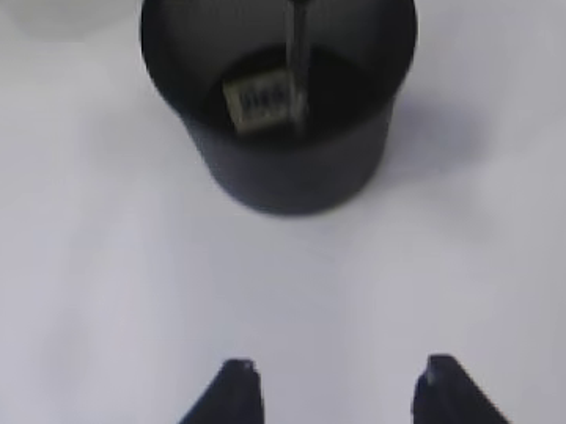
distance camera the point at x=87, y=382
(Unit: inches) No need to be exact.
12 inches
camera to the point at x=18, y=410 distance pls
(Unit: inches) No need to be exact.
12 inches
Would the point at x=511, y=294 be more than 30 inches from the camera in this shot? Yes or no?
no
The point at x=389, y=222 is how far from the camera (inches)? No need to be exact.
13 inches
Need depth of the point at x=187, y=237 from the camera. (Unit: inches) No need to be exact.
13 inches
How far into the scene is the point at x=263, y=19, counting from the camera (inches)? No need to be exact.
12 inches
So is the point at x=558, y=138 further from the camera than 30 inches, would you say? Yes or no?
no
